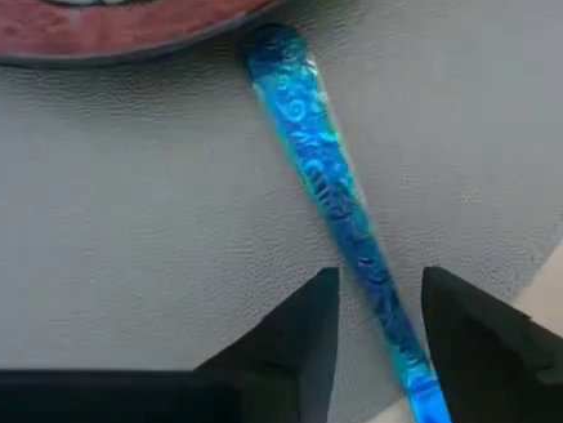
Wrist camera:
To reach the blue handle at pixel (x=327, y=199), the hand has to go left.
